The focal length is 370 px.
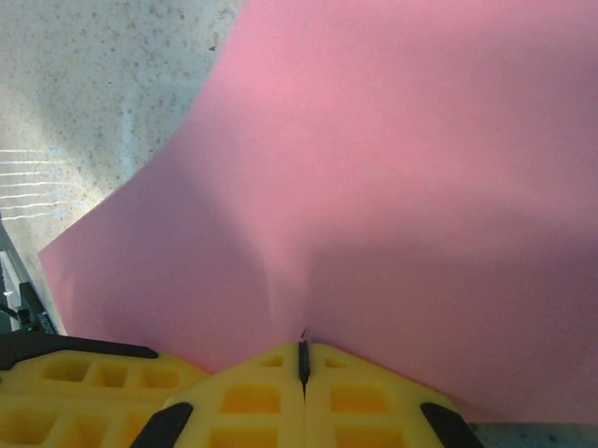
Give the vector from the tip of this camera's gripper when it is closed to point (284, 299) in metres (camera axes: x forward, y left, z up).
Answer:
(0.009, 0.006, 0.015)

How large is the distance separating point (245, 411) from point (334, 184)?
0.172ft

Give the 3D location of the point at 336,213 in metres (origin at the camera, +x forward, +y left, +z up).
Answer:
(0.087, -0.009, 0.003)

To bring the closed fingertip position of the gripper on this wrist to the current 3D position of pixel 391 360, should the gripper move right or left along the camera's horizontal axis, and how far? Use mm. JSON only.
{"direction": "right", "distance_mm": 19}

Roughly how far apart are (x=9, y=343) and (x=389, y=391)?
0.099 meters

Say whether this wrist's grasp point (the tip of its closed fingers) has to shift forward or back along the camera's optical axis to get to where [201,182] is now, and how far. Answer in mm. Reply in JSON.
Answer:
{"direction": "forward", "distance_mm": 27}

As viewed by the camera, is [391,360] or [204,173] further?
[204,173]

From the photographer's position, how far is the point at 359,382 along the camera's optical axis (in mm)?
70

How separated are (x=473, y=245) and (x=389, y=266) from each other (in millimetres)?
18

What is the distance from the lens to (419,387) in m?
0.068

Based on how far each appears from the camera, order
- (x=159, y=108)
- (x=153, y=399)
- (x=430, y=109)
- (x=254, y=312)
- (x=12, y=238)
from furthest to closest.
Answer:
(x=12, y=238), (x=159, y=108), (x=254, y=312), (x=153, y=399), (x=430, y=109)

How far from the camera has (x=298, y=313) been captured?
9.9cm

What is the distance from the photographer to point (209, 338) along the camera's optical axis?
0.437ft

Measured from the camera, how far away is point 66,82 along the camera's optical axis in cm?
21.3

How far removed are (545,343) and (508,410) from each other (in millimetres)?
15

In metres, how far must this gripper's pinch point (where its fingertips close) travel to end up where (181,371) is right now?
0.039

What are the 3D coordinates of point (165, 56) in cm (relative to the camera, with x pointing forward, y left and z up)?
(13.0, 4.8, 6.1)

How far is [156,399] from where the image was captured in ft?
0.296

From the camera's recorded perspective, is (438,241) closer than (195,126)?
Yes

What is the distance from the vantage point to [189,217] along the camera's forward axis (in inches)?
5.06

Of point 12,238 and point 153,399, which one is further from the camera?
point 12,238

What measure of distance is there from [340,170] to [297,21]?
0.036m

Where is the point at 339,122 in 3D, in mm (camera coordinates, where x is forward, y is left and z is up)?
(83, -9, 24)

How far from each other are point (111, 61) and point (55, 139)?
0.405 feet

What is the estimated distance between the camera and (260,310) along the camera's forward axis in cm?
11.1

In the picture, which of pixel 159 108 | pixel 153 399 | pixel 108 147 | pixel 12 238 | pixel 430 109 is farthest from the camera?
pixel 12 238

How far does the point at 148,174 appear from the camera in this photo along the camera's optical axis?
0.463ft
